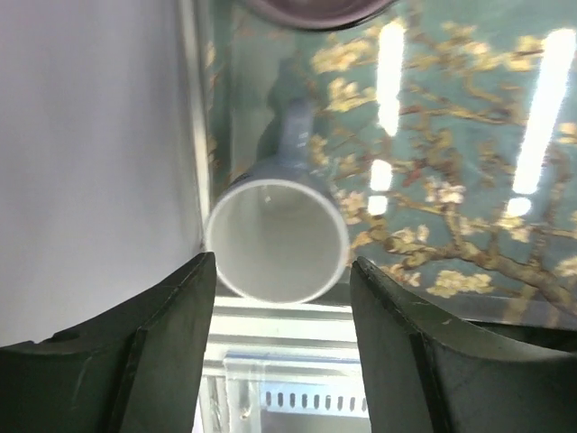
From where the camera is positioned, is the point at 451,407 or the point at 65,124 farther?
the point at 65,124

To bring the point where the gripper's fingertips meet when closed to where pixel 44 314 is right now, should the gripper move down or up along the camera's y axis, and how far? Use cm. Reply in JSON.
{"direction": "down", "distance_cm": 2.0}

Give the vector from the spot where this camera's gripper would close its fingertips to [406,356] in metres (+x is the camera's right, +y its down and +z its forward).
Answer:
(0.028, 0.010, -0.067)

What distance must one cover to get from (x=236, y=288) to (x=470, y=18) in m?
0.19

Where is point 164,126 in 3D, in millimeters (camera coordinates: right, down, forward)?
(-78, -56, 241)

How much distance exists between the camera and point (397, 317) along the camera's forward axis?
0.09 metres

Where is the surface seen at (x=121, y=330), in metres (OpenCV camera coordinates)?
(-0.034, 0.023, 0.077)

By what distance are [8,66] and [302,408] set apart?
1.122 feet

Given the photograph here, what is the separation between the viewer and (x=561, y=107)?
231mm

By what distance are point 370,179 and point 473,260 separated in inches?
3.85

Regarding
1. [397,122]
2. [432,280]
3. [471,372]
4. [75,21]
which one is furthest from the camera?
[432,280]

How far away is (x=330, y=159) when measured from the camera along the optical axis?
0.26 metres

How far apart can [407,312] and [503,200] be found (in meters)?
0.20

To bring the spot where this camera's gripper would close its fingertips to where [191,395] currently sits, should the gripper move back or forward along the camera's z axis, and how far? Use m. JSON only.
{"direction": "back", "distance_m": 0.038}

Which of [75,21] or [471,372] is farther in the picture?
[75,21]

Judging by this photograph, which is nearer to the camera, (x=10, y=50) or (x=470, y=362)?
(x=470, y=362)

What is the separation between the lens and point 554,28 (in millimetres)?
215

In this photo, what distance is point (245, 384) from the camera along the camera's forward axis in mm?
350

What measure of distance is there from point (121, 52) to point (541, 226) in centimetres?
27.8

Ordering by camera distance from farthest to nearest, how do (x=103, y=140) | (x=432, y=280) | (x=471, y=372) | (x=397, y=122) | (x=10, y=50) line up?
(x=432, y=280) > (x=397, y=122) > (x=103, y=140) > (x=10, y=50) > (x=471, y=372)

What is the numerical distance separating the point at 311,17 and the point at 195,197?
147mm

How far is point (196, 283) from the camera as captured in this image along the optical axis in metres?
0.12

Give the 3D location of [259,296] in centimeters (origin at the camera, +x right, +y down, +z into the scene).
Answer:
(-1.5, 4.0, 19.8)

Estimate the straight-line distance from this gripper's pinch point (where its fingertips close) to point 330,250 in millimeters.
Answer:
49

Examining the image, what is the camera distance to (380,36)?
222 mm

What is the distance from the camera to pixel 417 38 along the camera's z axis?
221 mm

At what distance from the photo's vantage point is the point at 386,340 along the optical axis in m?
0.10
